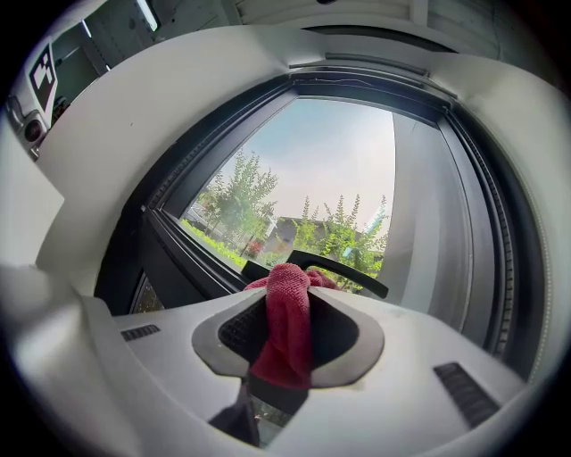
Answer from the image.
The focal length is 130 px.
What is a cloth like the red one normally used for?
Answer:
A cloth like that is normally used for wiping or drying surfaces.
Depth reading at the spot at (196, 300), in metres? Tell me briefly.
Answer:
The spot at (196, 300) appears at a camera distance of 0.126m.
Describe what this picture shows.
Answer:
A fisheye view from a pale gripper shows a red cloth held in front of a dark-framed opening, with green plants and a bright sky visible beyond it.
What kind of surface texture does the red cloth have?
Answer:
The red cloth has a fuzzy, nubby texture.
